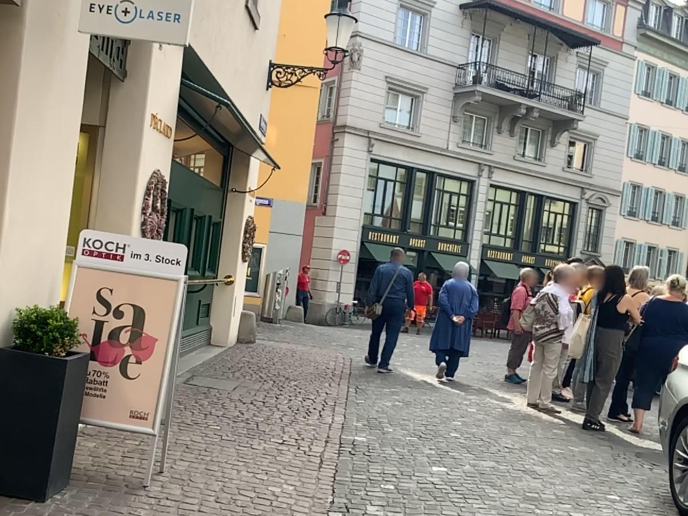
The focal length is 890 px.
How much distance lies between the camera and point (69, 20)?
4639 mm

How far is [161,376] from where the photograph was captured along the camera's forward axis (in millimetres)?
4869

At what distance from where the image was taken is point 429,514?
16.5 feet

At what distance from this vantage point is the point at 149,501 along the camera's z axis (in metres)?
4.51

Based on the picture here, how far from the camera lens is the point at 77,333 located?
4533 millimetres

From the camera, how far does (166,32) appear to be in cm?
475
